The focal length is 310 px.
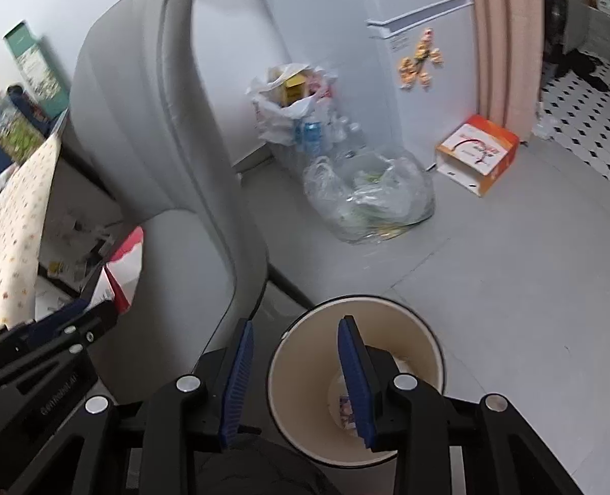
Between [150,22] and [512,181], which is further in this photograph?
[512,181]

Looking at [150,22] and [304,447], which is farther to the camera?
[304,447]

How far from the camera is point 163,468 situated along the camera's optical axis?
0.047 meters

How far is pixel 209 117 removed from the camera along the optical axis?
0.330 metres

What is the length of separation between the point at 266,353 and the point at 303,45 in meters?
1.006

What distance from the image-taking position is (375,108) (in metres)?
0.862

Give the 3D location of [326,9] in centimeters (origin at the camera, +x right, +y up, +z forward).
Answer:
(6.5, 65.0, 67.1)

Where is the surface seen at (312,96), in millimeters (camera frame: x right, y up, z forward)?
(28, 478, 905)

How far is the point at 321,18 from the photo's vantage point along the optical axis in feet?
2.353

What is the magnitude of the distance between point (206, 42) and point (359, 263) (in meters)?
0.917

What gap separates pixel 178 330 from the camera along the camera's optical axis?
478 mm

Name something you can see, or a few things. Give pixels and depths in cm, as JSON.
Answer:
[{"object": "bin", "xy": [307, 343], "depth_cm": 47.9}, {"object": "fridge", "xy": [420, 48], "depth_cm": 66.6}, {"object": "orange box", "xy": [478, 153], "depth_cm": 89.0}, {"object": "carton", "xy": [124, 272], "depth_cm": 19.0}]

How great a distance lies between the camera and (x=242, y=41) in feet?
3.080

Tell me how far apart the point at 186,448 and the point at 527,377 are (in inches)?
34.20

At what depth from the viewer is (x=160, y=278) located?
1.807ft

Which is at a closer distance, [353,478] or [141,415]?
[141,415]

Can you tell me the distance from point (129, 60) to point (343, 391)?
2.468 feet

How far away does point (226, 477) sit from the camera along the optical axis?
0.252 m
